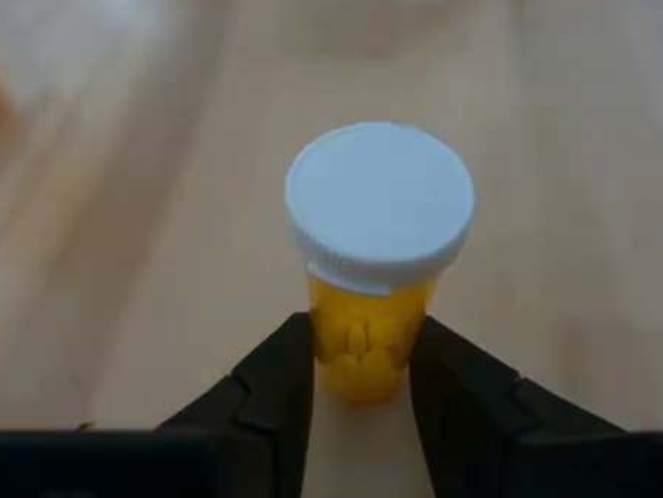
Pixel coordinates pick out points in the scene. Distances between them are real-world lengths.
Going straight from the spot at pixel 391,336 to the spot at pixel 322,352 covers 0.02 meters.
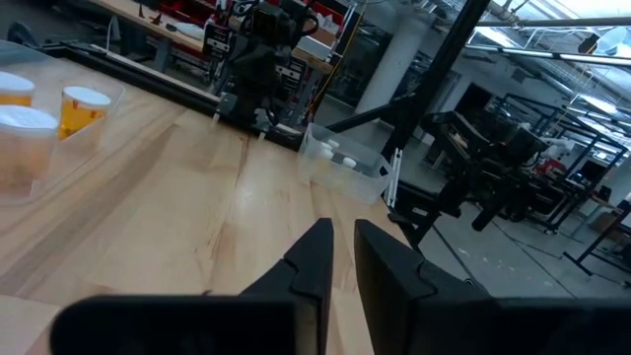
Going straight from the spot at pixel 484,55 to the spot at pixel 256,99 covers 4.99 meters.
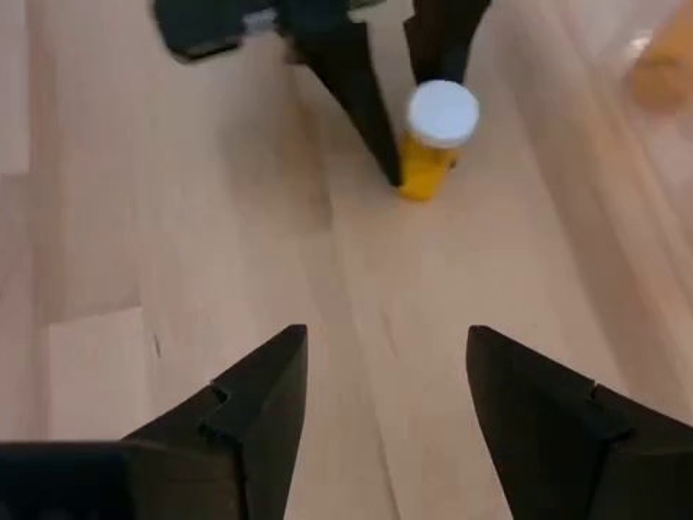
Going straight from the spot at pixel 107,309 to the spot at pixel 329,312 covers 0.10 meters.
